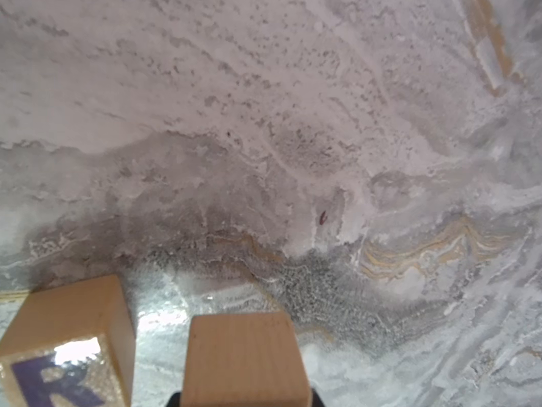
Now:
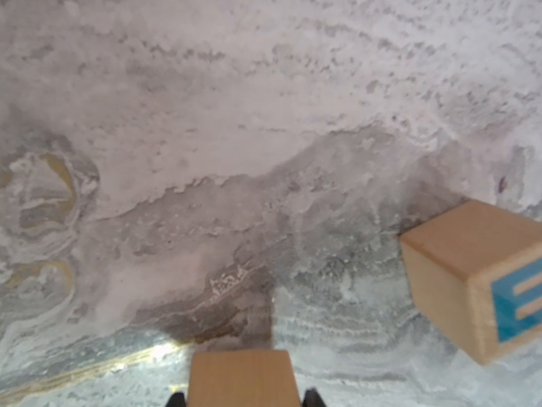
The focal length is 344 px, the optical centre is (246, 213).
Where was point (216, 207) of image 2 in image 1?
[44, 172]
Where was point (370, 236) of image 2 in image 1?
[197, 235]
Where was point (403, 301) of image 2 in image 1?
[223, 303]
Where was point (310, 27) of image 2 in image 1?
[156, 33]
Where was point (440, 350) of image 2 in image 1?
hidden
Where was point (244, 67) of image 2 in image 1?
[87, 50]
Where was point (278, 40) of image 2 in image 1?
[123, 35]
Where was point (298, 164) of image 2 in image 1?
[132, 152]
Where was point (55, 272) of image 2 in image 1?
out of view
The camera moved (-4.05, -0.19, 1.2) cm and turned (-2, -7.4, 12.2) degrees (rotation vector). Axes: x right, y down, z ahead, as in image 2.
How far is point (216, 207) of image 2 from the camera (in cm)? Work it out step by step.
In image 1: (44, 172)
Lens distortion: small
Corrected for the turn = (44, 172) rotated by (2, 7.4, -12.2) degrees = (94, 199)
Shift in x = 94 - 216 = -122 px
Pixels from centre = 94 - 246 = -152 px
Depth = (focal length * move right - pixels from centre * move ahead) / shift = (344 * (-4.05) - (-152) * 1.2) / (-122) = (-1393.2 - (-182.4)) / (-122) = -1210.8 / (-122) = 9.9 cm
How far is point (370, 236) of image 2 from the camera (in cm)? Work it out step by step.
In image 1: (197, 235)
Lens distortion: small
Corrected for the turn = (197, 235) rotated by (2, 7.4, -12.2) degrees = (246, 228)
Shift in x = 246 - 370 = -124 px
Pixels from centre = 246 - 246 = 0 px
Depth = (focal length * move right - pixels from centre * move ahead) / shift = (344 * (-4.05) - 0 * 1.2) / (-124) = (-1393.2 - 0) / (-124) = -1393.2 / (-124) = 11.2 cm
